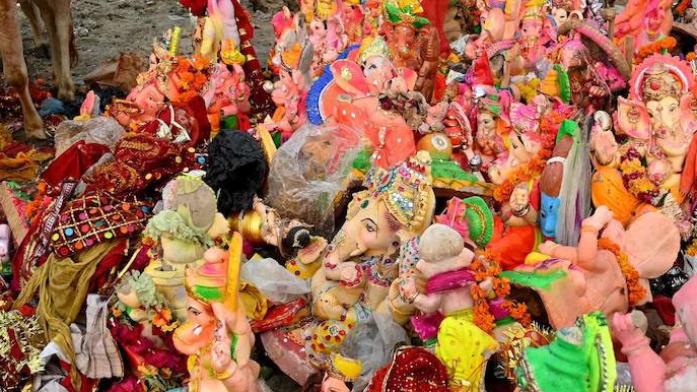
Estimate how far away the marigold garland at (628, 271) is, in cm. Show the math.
Edge pixels: (607, 238), (640, 306)
True size ≈ 35.9 cm
Size in pixels = √((640 − 607)² + (306 − 238)²) = 76 px
Focal length ≈ 850 px
Depth = focal length × true size / size in pixels = 850 × 35.9 / 76 = 401.5 cm
